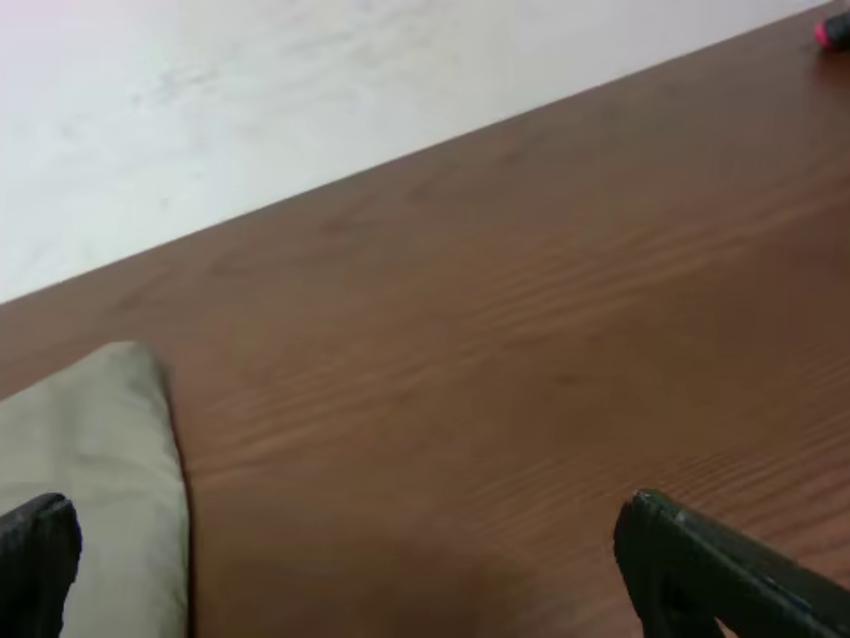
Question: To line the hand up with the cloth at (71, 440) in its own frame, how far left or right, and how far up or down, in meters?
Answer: 0.164 to the left; 0.141 down

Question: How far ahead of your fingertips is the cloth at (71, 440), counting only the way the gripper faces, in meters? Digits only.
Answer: 0.202

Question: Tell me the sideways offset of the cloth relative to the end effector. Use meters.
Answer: 0.164 to the left

